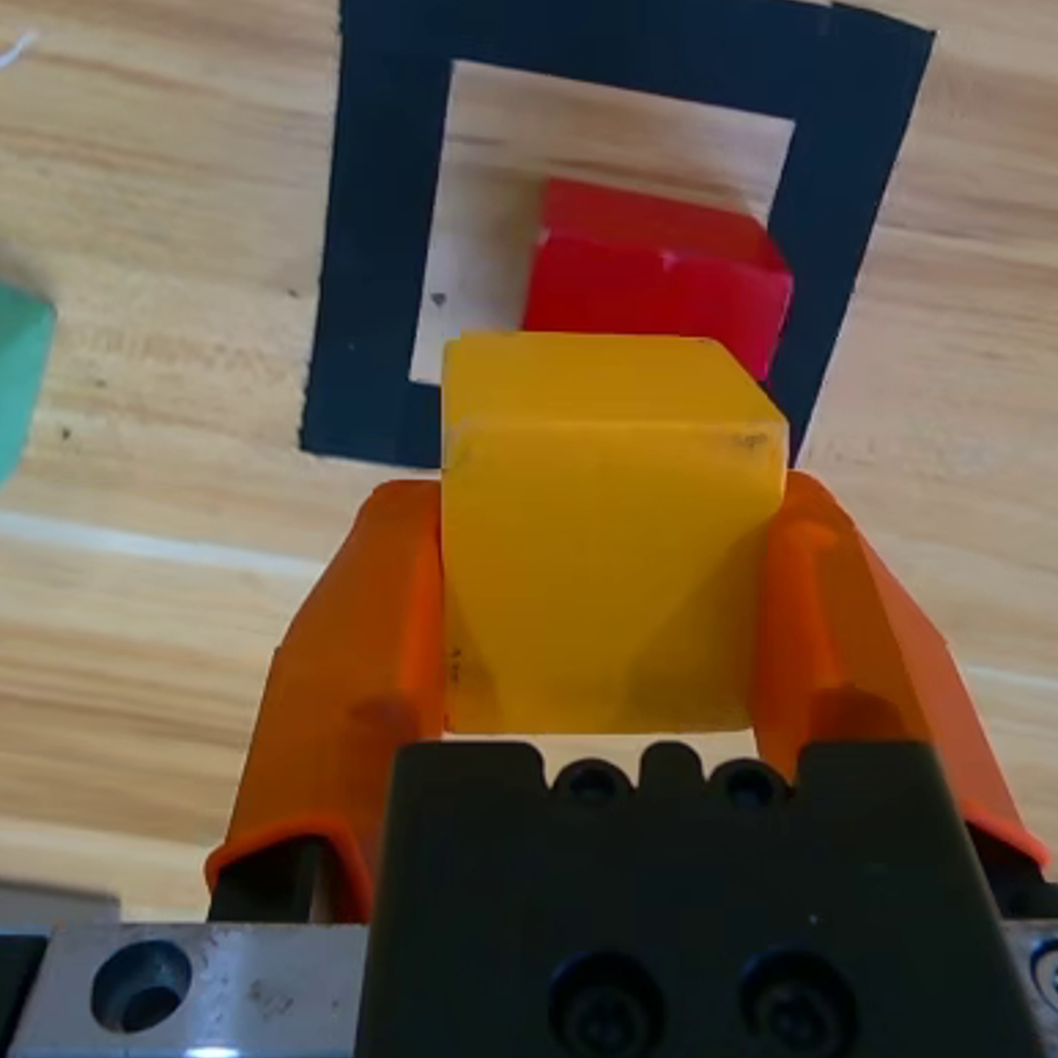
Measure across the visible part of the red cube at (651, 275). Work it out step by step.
Real span ≈ 4.0 cm
Endpoints: (536, 249), (787, 306)
Apparent span = √((787 - 536)² + (306 - 249)²) = 257 px
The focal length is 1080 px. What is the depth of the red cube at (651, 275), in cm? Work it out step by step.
Distance from the camera = focal length × real span / apparent span = 1080 × 4.0 / 257 = 16.8 cm
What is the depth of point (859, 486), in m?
0.23
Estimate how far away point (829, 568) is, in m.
0.12
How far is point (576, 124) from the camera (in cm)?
19.5
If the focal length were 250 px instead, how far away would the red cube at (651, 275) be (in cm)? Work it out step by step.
Distance from the camera = focal length × real span / apparent span = 250 × 4.0 / 257 = 3.9 cm
